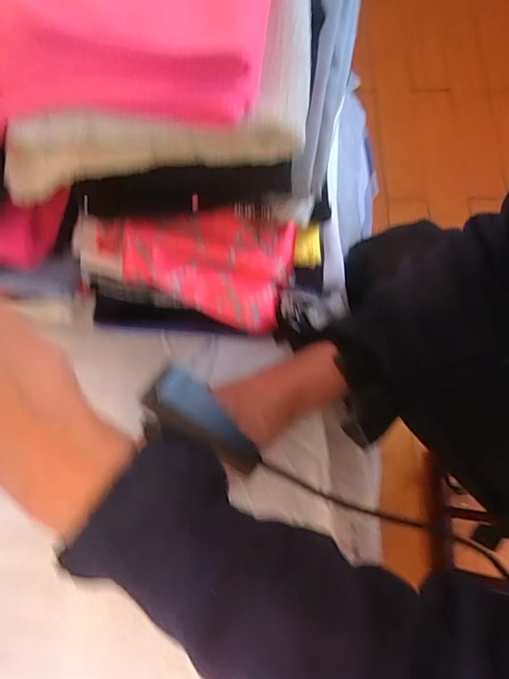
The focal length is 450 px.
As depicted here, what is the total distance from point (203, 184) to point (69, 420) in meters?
0.169

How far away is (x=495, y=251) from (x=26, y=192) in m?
0.350

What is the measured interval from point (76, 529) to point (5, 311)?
106mm

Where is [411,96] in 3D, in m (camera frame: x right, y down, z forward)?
(0.368, -0.568, 1.064)

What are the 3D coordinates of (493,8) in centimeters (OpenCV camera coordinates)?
(55.3, -76.6, 105.1)

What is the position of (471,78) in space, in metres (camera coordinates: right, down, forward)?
(0.541, -0.651, 1.135)

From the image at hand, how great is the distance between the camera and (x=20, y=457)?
19.4cm

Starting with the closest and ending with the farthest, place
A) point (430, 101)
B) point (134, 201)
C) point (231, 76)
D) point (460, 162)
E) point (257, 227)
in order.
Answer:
point (231, 76) → point (134, 201) → point (257, 227) → point (430, 101) → point (460, 162)

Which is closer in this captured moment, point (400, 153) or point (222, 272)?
point (222, 272)

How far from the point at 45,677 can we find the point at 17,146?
37.7 centimetres

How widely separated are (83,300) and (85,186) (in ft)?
0.493

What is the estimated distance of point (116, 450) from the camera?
7.93 inches

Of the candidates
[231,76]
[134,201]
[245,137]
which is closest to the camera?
[231,76]

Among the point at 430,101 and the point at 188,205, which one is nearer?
the point at 188,205

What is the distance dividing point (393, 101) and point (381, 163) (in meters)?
0.161

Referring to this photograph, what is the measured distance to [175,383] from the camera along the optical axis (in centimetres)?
23.4

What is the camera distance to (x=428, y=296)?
1.261 feet

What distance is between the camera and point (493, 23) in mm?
1069

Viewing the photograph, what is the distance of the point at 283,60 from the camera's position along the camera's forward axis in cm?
25.7

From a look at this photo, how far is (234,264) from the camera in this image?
32.9 centimetres

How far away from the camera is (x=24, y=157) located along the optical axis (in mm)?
282

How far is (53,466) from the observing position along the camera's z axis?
194mm

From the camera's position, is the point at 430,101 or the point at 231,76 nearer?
the point at 231,76
